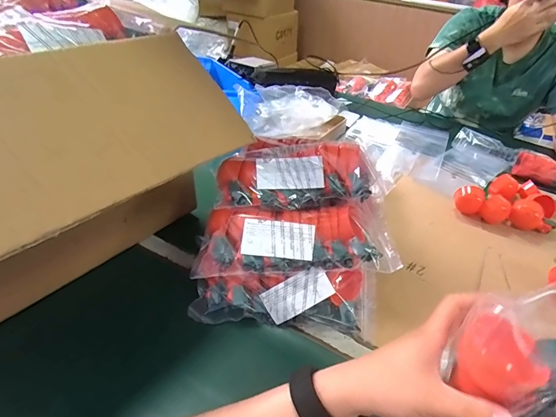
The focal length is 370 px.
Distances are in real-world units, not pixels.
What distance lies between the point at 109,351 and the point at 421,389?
574 millimetres

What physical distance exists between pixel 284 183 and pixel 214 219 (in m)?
0.113

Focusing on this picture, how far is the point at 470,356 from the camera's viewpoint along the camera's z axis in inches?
11.62

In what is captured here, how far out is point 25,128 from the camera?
514 millimetres

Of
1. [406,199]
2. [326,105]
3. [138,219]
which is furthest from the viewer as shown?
[326,105]

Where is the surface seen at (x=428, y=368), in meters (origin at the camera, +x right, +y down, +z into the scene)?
(0.123, 0.130, 0.291)

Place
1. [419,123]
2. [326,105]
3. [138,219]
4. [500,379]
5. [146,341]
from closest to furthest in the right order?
[500,379]
[138,219]
[146,341]
[326,105]
[419,123]

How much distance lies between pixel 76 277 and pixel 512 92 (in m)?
1.313

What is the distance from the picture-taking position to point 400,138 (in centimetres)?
103.3

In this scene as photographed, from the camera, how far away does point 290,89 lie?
104.6 cm

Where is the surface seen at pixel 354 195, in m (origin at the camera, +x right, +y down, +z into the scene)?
(0.117, -0.020, 0.550)

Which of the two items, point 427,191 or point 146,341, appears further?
point 427,191

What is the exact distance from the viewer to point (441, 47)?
112.3cm

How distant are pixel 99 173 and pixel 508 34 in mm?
1039

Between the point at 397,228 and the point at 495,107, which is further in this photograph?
the point at 495,107

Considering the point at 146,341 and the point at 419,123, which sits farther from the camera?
the point at 419,123

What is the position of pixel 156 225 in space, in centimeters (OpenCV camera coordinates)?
(-21.2, 3.0, 67.8)

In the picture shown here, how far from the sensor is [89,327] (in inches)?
25.39

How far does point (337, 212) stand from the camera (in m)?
0.543

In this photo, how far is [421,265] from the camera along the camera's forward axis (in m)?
0.656

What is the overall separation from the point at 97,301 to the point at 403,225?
0.569 m

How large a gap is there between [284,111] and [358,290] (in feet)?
1.931

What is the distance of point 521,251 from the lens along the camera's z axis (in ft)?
2.212
